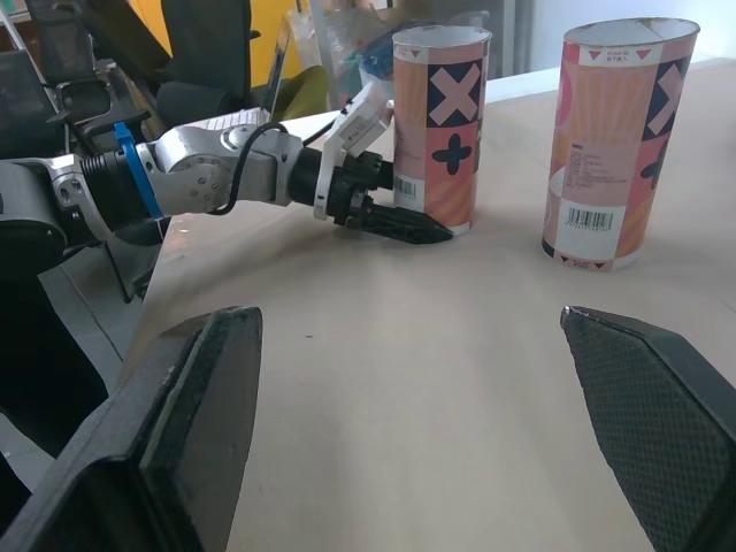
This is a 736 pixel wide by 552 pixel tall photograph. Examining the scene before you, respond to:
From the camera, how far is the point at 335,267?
0.364 metres

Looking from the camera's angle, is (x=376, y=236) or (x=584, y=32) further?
(x=376, y=236)

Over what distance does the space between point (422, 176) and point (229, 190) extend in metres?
0.156

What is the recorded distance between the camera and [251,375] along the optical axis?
92 millimetres

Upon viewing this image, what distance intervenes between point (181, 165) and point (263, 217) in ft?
0.383

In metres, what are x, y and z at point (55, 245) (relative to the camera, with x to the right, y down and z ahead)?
(-0.222, -0.021, 0.313)

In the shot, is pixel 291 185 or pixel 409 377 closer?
pixel 409 377

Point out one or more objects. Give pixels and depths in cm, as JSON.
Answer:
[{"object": "tubes", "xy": [444, 128], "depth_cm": 32.6}]

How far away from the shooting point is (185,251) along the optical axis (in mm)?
413

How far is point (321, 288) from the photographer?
1.134 feet

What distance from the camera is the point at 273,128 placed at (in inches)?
14.49

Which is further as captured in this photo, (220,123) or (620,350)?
(220,123)

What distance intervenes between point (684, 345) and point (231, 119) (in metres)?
0.378

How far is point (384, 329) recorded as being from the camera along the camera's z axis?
0.989 feet

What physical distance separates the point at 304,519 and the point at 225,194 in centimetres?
25.9

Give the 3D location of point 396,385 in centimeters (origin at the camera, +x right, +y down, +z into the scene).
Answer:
(1.4, 6.4, 26.2)

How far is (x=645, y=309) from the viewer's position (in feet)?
0.940

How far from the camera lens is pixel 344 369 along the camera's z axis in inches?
10.91
